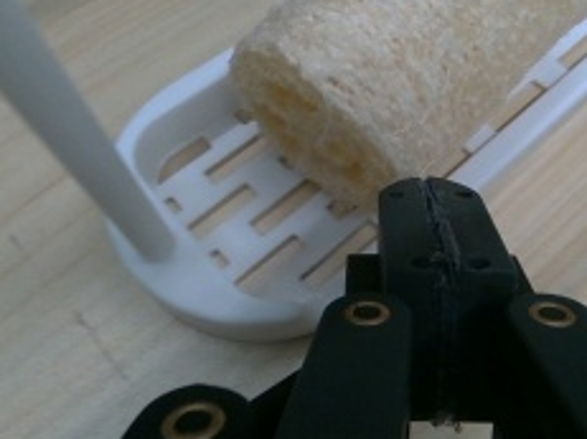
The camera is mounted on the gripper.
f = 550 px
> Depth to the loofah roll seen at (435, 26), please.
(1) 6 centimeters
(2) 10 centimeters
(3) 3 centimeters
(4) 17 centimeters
2
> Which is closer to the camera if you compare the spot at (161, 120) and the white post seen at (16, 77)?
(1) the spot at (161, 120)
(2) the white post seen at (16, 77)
2
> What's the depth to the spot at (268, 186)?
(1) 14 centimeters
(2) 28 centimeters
1
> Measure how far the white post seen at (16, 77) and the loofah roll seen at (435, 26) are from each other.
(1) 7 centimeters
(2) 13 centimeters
1
